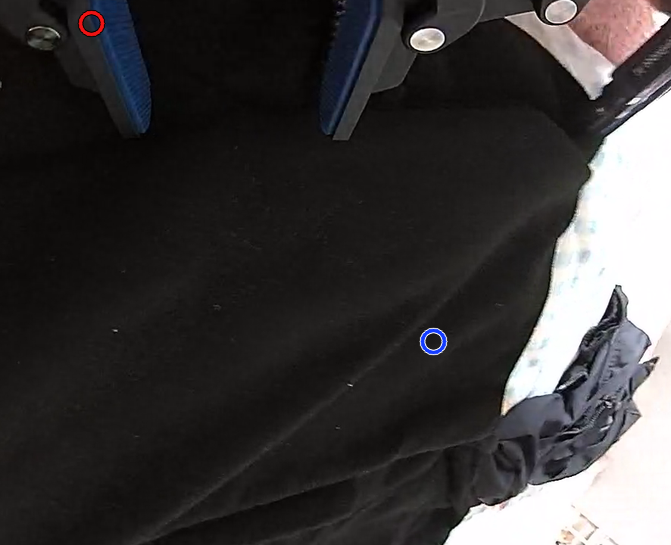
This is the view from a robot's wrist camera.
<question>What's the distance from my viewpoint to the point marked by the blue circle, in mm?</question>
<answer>219 mm</answer>
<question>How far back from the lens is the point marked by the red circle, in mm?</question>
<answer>62 mm</answer>
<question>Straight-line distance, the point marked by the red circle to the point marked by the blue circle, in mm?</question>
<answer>195 mm</answer>
